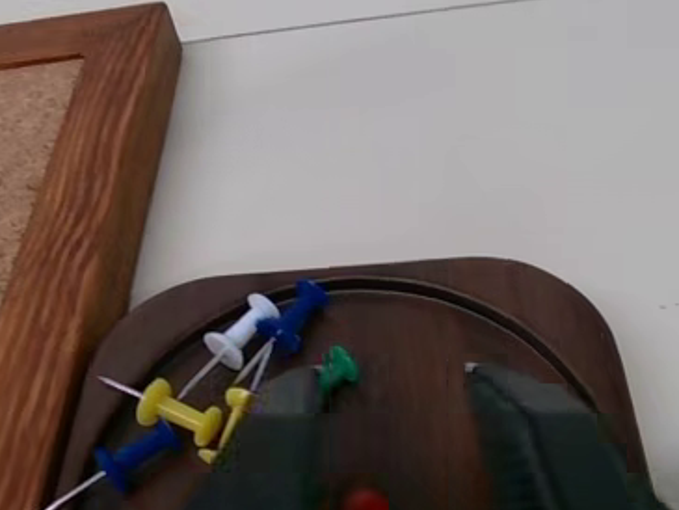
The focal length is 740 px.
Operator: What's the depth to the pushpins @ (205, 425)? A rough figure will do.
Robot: 12cm
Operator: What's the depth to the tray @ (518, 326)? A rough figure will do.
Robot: 13cm
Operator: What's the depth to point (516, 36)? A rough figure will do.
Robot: 21cm
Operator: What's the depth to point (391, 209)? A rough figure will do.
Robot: 17cm
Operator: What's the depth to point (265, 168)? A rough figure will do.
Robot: 18cm
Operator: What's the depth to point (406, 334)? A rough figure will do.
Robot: 13cm
